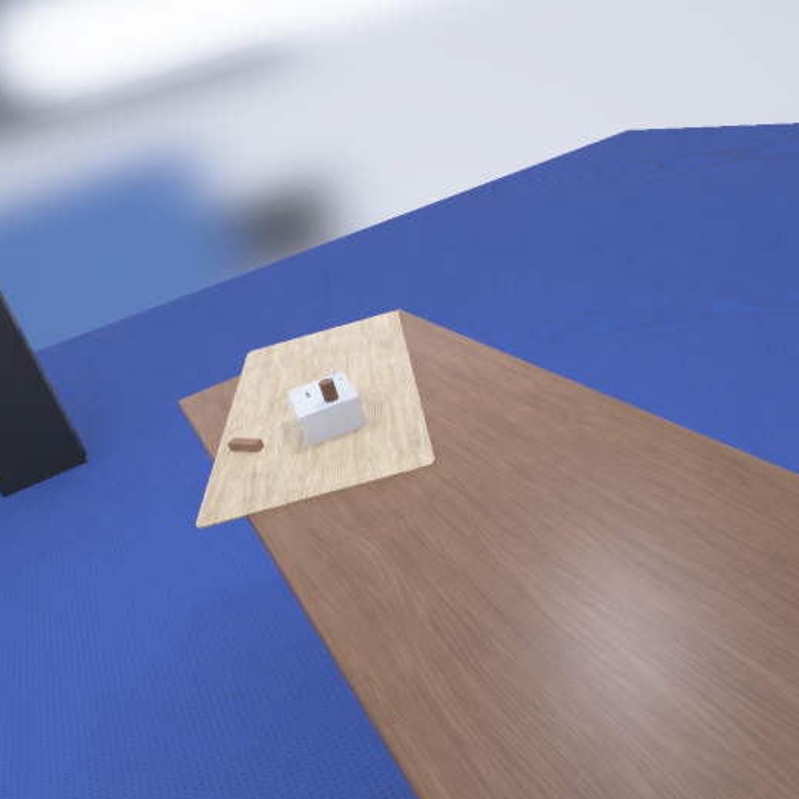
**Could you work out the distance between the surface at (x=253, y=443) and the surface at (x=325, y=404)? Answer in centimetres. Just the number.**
13

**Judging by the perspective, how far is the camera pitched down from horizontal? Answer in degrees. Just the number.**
24

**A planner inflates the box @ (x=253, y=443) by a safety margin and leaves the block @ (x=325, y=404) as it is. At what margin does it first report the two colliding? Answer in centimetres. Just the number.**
6

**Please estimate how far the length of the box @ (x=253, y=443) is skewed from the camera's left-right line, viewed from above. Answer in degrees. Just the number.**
29

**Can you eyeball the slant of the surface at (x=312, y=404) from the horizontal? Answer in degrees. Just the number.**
1

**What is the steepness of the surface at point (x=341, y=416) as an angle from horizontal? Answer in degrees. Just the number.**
90

